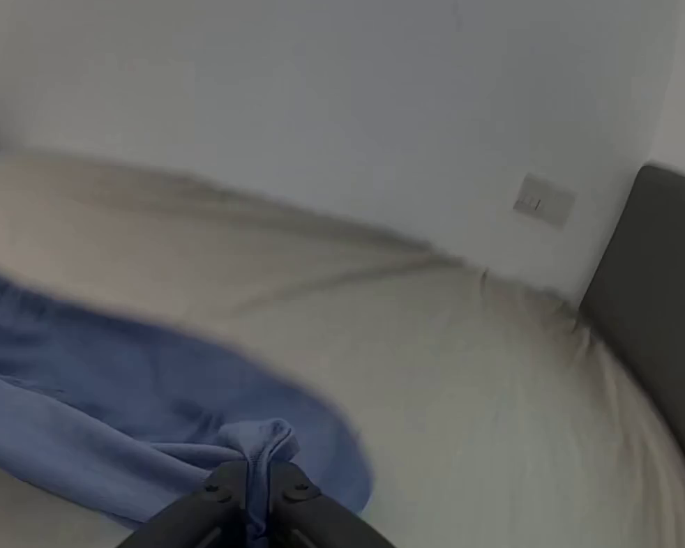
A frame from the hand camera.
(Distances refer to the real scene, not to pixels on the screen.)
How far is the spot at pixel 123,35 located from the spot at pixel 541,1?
1215 mm.
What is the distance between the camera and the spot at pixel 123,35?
950 mm.
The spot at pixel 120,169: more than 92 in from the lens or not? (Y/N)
N.
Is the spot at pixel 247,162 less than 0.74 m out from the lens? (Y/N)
N.
